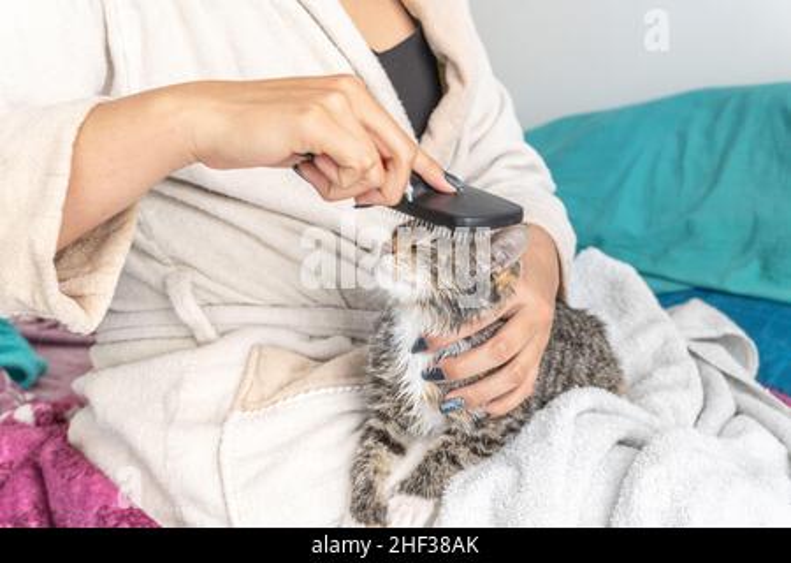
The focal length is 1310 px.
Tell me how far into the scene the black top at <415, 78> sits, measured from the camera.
121 centimetres
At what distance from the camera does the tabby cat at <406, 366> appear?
112 centimetres
